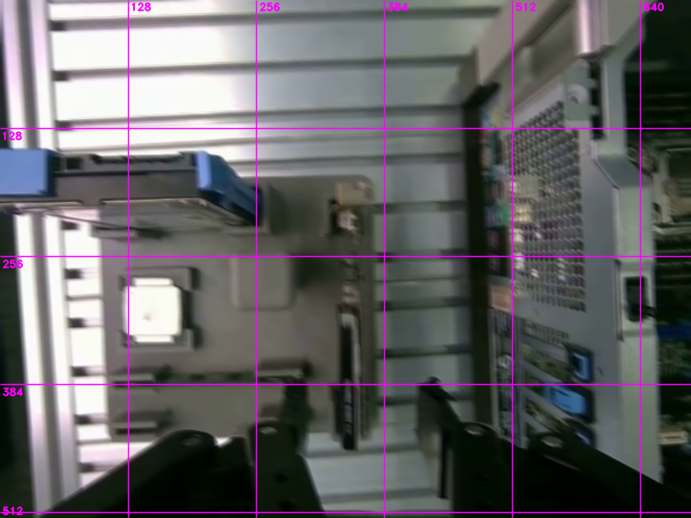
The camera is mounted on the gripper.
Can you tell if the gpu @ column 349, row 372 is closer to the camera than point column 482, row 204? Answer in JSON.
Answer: {"answer": true}
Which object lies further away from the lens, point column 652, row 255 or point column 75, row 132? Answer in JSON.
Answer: {"answer": "point column 75, row 132"}
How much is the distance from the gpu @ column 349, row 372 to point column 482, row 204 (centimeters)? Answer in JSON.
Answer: {"answer_cm": 17}
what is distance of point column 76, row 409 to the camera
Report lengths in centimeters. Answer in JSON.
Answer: {"answer_cm": 35}
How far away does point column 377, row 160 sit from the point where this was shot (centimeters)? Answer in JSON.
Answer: {"answer_cm": 35}
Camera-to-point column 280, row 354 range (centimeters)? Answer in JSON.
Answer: {"answer_cm": 34}
